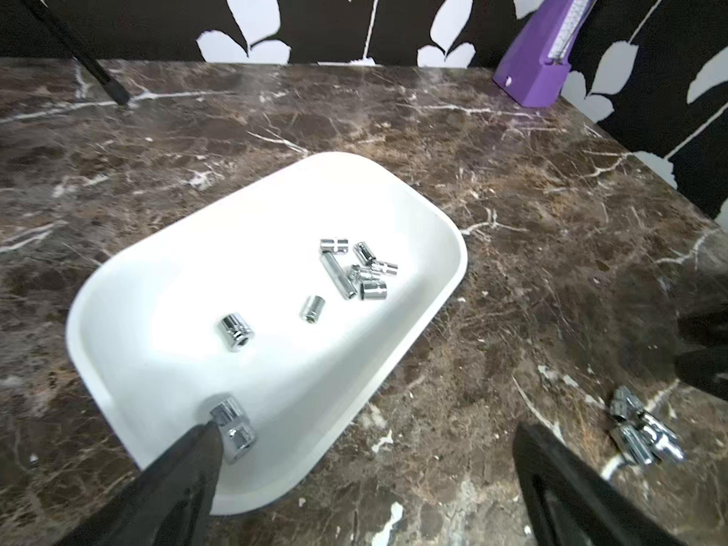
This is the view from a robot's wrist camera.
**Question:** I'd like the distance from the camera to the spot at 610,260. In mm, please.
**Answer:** 367 mm

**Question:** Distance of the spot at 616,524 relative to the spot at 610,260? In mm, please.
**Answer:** 403 mm

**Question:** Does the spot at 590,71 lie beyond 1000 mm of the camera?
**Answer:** no

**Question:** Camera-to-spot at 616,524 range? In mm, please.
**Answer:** 60 mm

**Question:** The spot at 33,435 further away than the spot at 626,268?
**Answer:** no

